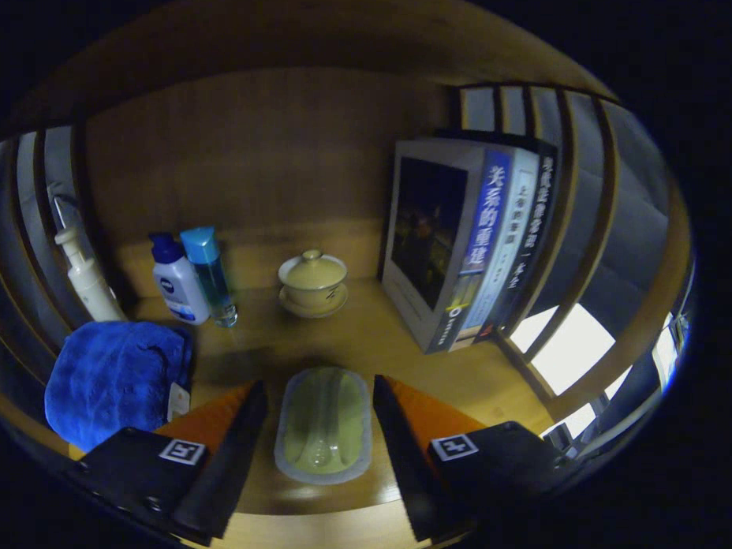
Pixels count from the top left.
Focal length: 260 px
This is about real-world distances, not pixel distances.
Let me check the distance from point (505, 363) to point (341, 399). Reply in plain English.

About 22.3 cm.

What's the depth of point (488, 285) in this frame? Reply in plain English.

The depth is 24.4 cm.

Point (341, 399) or point (322, 116): which one is farther away from the camera? Reply in plain English.

Point (322, 116), by depth.

What's the camera's distance to point (215, 432)? Reply in plain English.

That's 7.1 cm.

Tell me how far into the scene point (505, 363) sits, measured from the camera. Reply in plain English.

I'd say 28.0 cm.

At what distance from the camera does point (166, 282) appear? Reply in plain English.

About 24.7 cm.

How far back from the lens is point (247, 184)? Reply in plain English.

29.5 cm, roughly.

